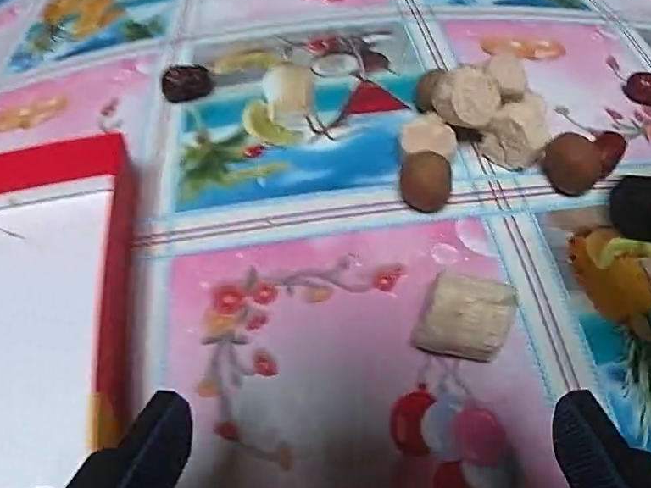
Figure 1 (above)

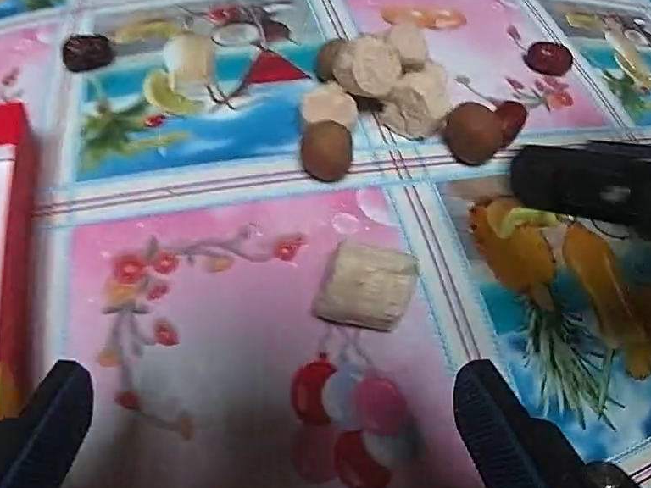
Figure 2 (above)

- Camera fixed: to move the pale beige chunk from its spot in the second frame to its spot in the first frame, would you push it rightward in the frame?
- yes
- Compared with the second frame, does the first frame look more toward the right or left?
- left
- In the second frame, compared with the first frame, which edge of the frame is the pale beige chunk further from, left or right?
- right
